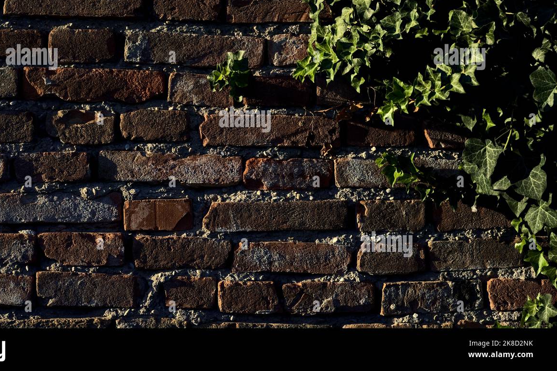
Operator: Actual length of the weathered brick at (170, 168), please.
Robot: 0.230 m
